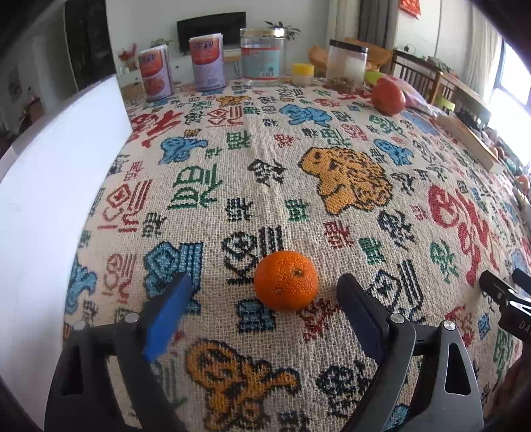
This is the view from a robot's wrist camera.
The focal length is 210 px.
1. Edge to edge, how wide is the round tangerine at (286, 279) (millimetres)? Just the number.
32
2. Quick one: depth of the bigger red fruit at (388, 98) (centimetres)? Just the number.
25.6
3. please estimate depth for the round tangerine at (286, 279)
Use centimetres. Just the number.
9.3
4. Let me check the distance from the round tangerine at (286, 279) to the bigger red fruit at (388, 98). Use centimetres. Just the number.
35.2
